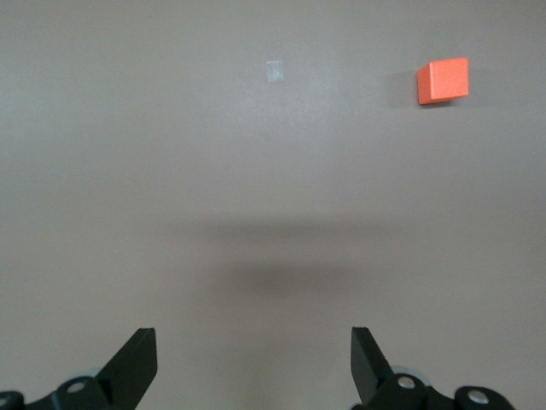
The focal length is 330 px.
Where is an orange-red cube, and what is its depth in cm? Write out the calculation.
Position in the image: (442, 80)
Endpoints: (440, 61), (446, 100)
Apparent size = sqrt((446 - 440)^2 + (100 - 61)^2) = 39 px
Real size: about 5.3 cm
Distance from the camera = focal length * real size / apparent size = 330 * 5.3 / 39 = 44.8 cm
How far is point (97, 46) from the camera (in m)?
0.505
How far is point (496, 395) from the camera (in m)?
0.095
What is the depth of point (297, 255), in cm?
54.2
